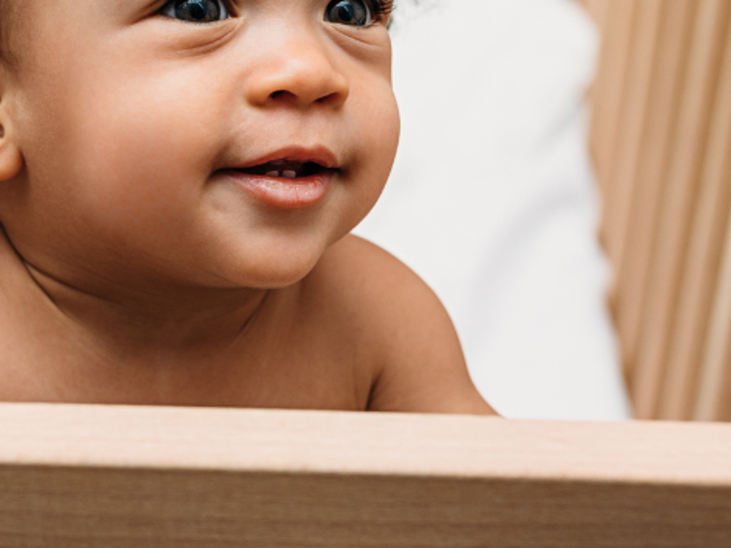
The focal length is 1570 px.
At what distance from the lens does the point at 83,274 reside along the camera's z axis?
699 millimetres

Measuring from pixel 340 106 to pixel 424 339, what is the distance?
0.19m

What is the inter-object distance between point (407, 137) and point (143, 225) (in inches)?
30.9

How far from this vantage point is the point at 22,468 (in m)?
0.41

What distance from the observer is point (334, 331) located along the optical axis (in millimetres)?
761

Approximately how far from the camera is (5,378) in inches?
27.8

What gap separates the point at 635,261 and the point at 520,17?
0.96ft

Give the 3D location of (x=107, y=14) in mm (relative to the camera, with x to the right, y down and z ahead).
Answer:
(-102, -103, 616)

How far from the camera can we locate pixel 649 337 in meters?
1.26

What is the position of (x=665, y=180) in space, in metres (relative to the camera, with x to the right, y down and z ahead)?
(0.23, -0.07, 1.27)

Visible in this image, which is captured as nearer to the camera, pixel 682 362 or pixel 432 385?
pixel 432 385

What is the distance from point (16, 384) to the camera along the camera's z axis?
71cm

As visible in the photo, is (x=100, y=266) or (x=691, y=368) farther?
(x=691, y=368)

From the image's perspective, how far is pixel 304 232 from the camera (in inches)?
23.4

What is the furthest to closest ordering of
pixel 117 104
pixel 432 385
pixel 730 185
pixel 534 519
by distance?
1. pixel 730 185
2. pixel 432 385
3. pixel 117 104
4. pixel 534 519

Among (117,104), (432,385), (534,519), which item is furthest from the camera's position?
(432,385)

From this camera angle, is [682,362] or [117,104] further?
[682,362]

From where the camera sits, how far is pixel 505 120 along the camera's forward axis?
4.66 ft

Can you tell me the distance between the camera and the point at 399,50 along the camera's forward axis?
1.48m

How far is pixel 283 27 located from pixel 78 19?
0.08 metres

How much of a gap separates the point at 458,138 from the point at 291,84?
2.74 feet

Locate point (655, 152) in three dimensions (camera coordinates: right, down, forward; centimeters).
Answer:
(22, -10, 127)

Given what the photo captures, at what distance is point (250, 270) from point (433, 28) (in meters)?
0.93
